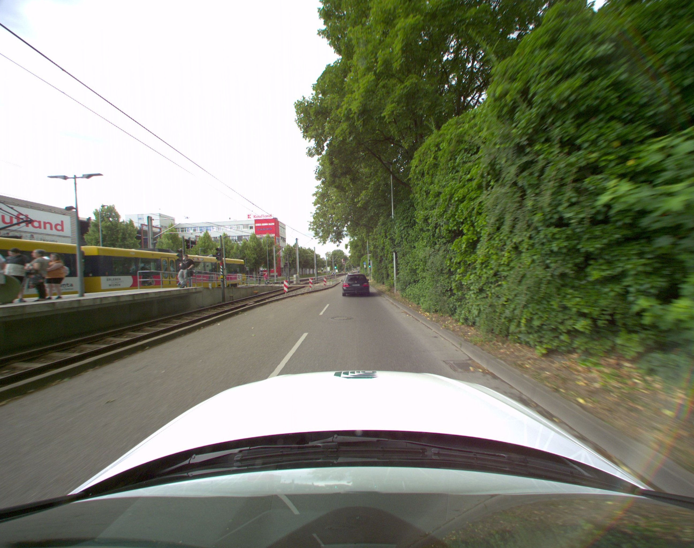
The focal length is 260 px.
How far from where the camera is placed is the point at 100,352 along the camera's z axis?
5523 mm

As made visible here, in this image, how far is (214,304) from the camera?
51.0 feet

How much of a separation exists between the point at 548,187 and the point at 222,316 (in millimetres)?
9318

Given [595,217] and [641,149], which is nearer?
[641,149]

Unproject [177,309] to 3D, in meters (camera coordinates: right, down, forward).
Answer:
(-8.25, 1.75, 12.27)

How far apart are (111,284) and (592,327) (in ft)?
68.7

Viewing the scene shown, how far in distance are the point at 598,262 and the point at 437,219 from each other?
10.6 feet

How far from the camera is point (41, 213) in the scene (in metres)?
33.4

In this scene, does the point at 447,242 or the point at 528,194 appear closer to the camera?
the point at 528,194

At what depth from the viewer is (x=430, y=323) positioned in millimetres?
7060

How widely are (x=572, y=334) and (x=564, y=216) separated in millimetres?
1672

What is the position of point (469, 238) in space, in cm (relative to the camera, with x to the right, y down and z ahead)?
(233, -67, 515)

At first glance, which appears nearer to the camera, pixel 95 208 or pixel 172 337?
pixel 172 337

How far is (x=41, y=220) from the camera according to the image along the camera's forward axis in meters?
33.4

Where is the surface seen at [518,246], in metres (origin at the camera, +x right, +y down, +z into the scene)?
(2.24, -0.35, 3.49)

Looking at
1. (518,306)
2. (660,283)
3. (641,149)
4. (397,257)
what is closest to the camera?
(641,149)

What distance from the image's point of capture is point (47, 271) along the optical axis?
24.8 feet

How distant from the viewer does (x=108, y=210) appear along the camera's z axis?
33958 millimetres

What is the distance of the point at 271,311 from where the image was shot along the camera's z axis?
1044cm

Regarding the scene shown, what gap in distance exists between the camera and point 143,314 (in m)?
10.3

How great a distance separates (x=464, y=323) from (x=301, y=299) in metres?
10.7

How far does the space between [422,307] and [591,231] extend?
5914 mm

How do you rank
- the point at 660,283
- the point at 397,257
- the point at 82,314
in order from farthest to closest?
1. the point at 397,257
2. the point at 82,314
3. the point at 660,283
